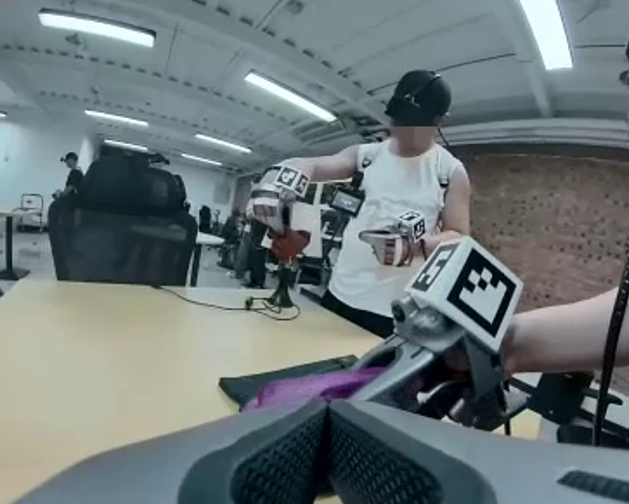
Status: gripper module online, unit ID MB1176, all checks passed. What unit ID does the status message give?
The unit ID is MB1176.

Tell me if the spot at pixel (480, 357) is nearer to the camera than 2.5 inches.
no

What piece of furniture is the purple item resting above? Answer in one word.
Table

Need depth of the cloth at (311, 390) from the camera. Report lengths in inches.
7.5

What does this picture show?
A person in a white sleeveless top and dark cap stands at a pale table using hand-held grippers with black-and-white markers, while another marked gripper reaches in from the right, in a large room with a brick wall.

